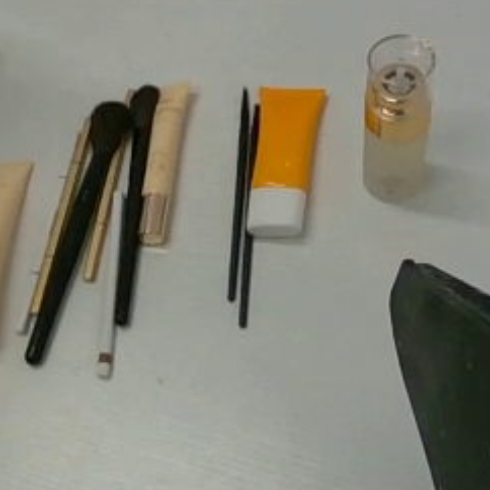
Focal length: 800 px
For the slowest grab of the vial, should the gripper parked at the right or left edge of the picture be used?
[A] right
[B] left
[B]
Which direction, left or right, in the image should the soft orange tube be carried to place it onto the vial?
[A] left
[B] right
[B]
